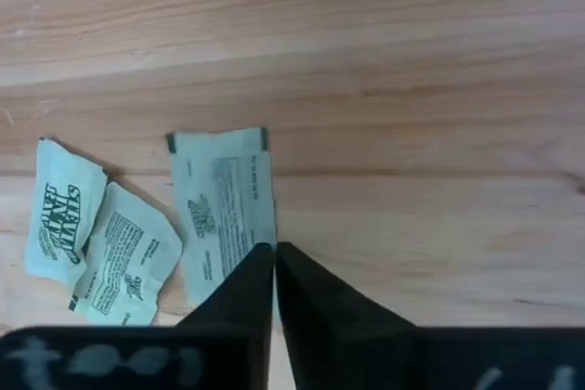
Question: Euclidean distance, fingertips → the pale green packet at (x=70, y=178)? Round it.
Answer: Approx. 0.08 meters

